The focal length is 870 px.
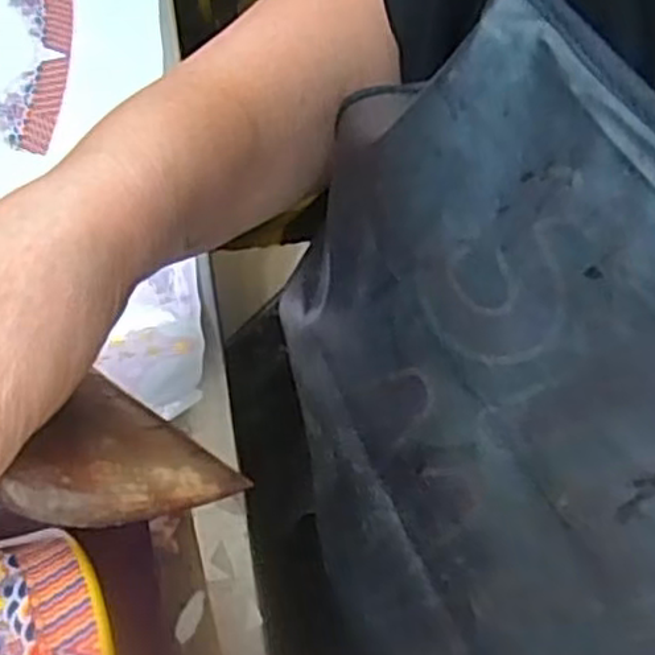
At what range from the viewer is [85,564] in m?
0.223

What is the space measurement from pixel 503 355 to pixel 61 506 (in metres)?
0.111

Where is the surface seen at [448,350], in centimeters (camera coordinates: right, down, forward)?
(2.8, 0.4, 23.1)

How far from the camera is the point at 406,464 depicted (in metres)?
0.247

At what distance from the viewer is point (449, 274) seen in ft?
0.754

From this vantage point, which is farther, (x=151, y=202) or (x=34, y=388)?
(x=151, y=202)

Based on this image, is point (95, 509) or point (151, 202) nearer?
point (95, 509)

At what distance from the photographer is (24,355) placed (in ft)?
0.684

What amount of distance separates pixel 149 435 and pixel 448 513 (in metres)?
0.079

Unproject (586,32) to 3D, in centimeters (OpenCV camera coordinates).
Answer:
(6.0, -7.0, 21.2)

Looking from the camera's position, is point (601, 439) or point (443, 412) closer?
point (601, 439)

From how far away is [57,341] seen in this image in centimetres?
21.4

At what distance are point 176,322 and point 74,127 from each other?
119 millimetres

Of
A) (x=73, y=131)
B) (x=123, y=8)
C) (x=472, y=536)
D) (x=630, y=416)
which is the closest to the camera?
(x=630, y=416)

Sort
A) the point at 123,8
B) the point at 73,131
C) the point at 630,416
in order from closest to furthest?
1. the point at 630,416
2. the point at 73,131
3. the point at 123,8

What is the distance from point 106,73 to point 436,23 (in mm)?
198

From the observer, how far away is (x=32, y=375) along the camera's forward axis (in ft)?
0.688

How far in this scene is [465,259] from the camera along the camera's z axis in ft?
0.746

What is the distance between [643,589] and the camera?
0.675 feet

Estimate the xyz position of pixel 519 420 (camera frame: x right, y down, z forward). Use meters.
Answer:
(0.042, 0.020, 0.219)

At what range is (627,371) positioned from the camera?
20.4cm

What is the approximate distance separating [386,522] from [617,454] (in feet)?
0.235

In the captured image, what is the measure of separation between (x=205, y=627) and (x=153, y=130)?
0.160 meters
